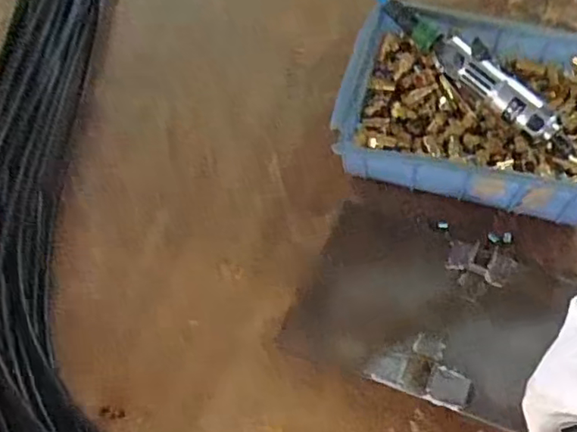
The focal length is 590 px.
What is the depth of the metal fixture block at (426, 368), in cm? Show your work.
Endpoints: (374, 359), (471, 397)
Real size ≈ 10.2 cm
Apparent size = √((471 − 374)² + (397 − 359)²) = 104 px
Distance = focal length × real size / apparent size = 590 × 10.2 / 104 = 57.9 cm
